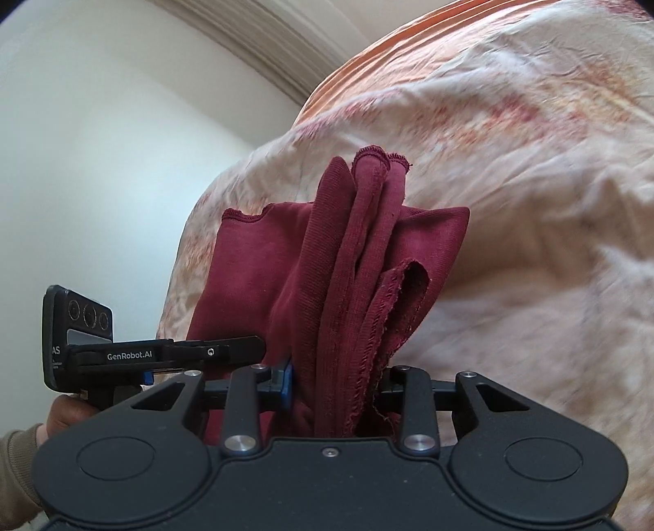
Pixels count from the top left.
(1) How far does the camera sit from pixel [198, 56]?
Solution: 169.1 cm
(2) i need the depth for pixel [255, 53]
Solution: 190.9 cm
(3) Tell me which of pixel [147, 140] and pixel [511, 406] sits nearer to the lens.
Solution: pixel [511, 406]
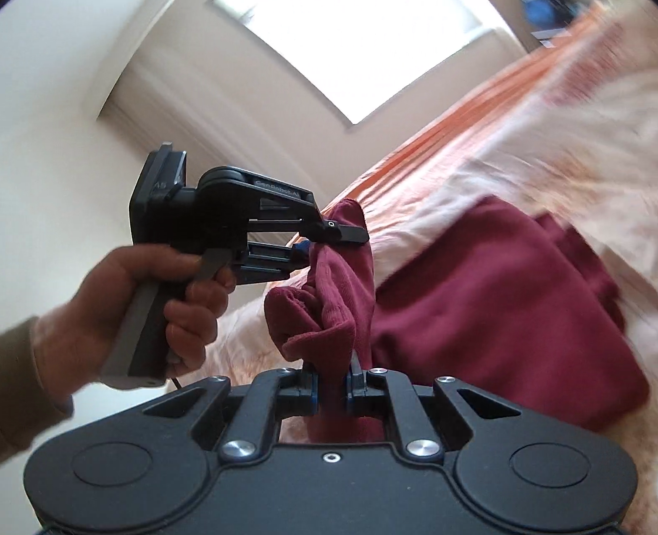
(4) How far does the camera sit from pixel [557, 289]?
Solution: 15.4 cm
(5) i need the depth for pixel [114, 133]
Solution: 211.5 cm
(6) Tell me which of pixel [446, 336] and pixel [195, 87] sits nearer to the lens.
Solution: pixel [446, 336]
